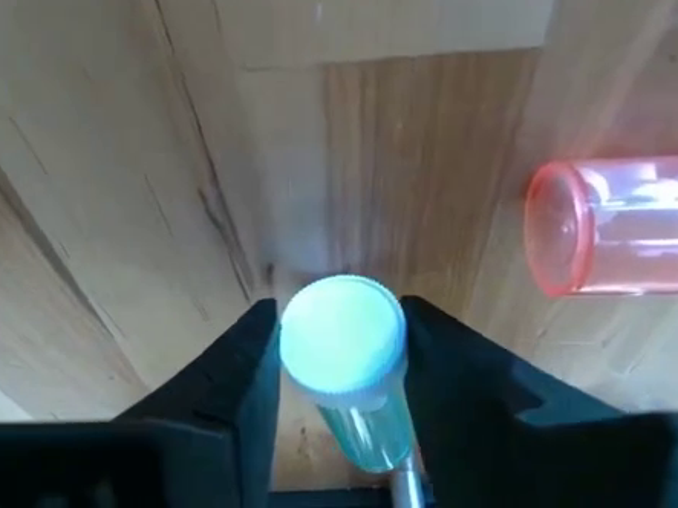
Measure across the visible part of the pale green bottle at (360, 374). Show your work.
Actual size: about 2.2 cm
Opposite edges: (292, 379), (405, 371)
Size in the image = sqrt((405 - 292)^2 + (379 - 371)^2) = 113 px
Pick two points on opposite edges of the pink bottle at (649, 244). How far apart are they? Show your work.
Actual size: about 2.3 cm
Opposite edges: (648, 158), (651, 292)
Size in the image = sqrt((651 - 648)^2 + (292 - 158)^2) = 134 px
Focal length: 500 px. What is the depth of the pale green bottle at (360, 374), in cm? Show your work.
Depth = focal length * actual size / size in the image = 500 * 2.2 / 113 = 9.7 cm
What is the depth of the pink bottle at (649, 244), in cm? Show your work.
Depth = focal length * actual size / size in the image = 500 * 2.3 / 134 = 8.6 cm
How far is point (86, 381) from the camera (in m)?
0.156
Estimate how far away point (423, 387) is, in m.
0.086
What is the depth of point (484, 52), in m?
0.073
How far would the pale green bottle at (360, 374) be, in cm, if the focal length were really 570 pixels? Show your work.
Depth = focal length * actual size / size in the image = 570 * 2.2 / 113 = 11.1 cm
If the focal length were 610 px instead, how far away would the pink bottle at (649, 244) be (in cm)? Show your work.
Depth = focal length * actual size / size in the image = 610 * 2.3 / 134 = 10.5 cm
